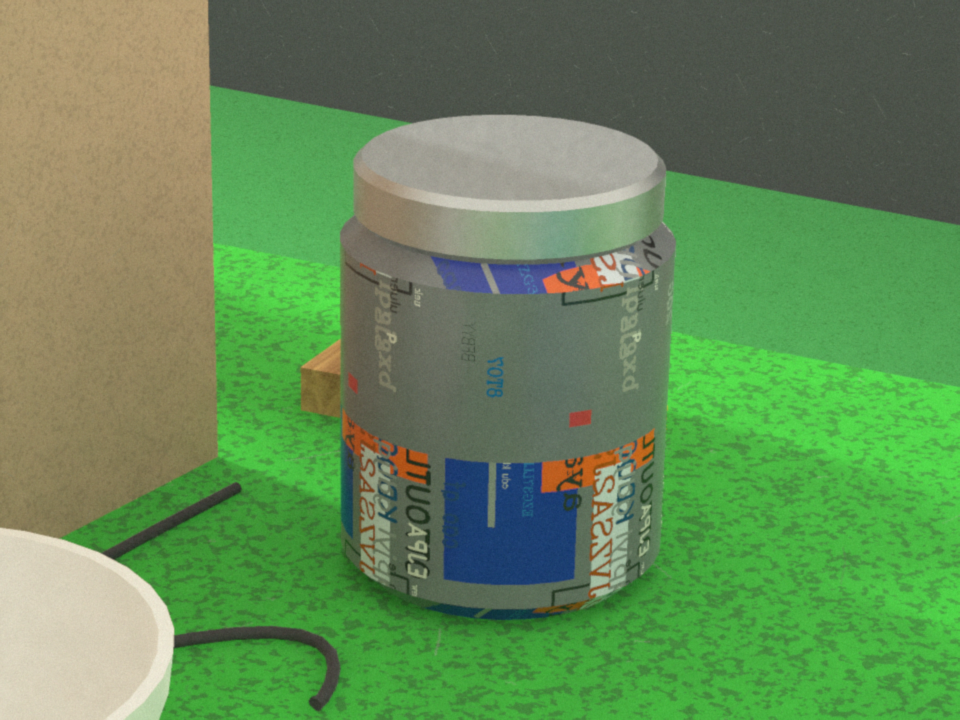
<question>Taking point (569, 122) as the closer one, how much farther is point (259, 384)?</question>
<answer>0.11 m.</answer>
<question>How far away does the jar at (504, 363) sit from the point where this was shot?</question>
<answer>0.54 m.</answer>
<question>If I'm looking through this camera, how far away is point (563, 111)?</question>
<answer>4.02 m.</answer>
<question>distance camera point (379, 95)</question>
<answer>4.20 m.</answer>
